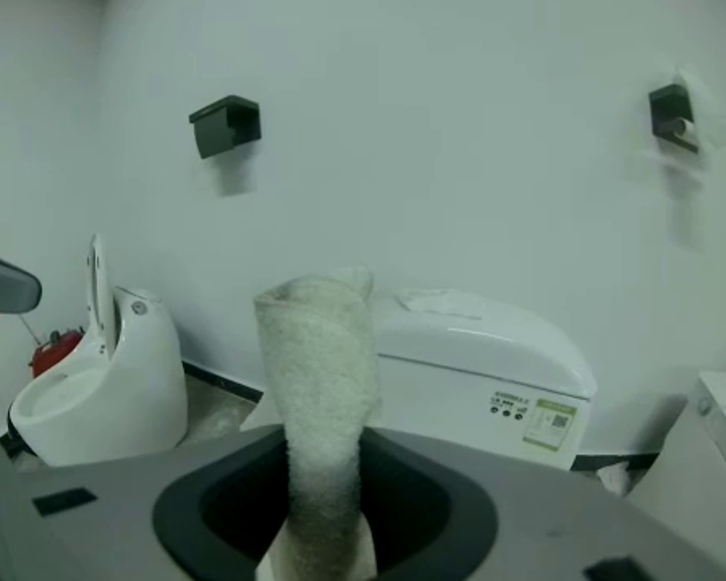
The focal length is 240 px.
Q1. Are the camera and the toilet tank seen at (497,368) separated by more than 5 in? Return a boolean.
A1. True

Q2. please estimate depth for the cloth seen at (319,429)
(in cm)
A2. Approximately 8.2 cm.

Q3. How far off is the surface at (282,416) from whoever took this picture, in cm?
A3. Approximately 8.7 cm.

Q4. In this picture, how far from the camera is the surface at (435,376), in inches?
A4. Approximately 12.5 in.

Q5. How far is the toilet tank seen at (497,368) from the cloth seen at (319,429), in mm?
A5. Approximately 276 mm.

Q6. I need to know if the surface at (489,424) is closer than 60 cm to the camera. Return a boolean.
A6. True

